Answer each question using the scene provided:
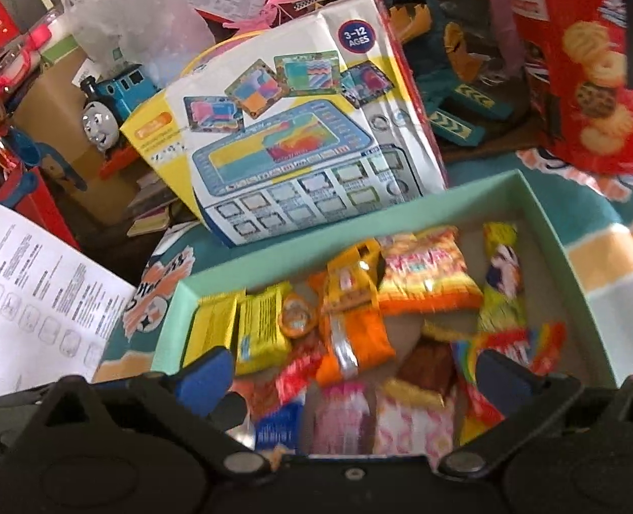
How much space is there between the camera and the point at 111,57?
0.59 metres

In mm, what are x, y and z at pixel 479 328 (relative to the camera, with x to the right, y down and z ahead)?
(120, 54, 258)

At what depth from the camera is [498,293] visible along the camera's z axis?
266mm

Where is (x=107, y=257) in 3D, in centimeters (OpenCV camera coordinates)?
(-49.6, 0.1, 79.3)

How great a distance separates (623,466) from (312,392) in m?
0.29

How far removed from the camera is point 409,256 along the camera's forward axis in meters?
0.29

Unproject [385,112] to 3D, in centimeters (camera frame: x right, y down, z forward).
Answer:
(6.2, -13.4, 32.7)

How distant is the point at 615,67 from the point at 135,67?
705 millimetres

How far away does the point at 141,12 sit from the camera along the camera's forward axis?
1.676 feet

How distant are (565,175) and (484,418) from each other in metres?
0.26

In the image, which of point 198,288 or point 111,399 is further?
point 198,288

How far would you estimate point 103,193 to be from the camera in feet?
2.45

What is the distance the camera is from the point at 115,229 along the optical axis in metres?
0.80

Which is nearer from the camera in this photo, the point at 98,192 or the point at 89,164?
the point at 89,164

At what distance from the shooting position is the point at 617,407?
56 millimetres

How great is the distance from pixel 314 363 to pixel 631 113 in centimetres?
36.0

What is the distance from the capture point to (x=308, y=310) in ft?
1.17

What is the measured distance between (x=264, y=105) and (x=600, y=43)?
0.31 metres

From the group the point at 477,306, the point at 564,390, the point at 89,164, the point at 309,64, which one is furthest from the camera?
the point at 89,164

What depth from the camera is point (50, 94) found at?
572 millimetres

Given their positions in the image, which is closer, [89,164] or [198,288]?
[198,288]

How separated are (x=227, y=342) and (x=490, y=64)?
1.831 ft

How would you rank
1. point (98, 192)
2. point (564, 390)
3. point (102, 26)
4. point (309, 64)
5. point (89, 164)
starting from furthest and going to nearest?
1. point (98, 192)
2. point (89, 164)
3. point (102, 26)
4. point (309, 64)
5. point (564, 390)
